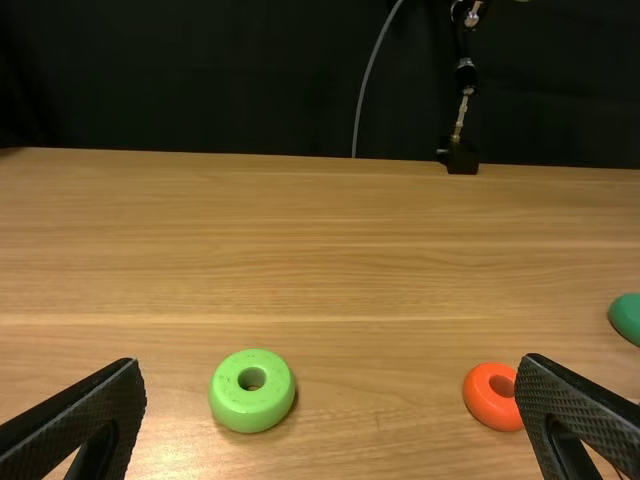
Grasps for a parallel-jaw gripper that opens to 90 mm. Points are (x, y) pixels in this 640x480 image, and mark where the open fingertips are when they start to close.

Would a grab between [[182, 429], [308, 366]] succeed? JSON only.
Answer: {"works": true}

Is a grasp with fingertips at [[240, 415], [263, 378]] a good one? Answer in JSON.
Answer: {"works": false, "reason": "too_narrow"}

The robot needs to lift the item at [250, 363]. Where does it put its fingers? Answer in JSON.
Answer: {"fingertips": [[191, 403], [310, 390]]}

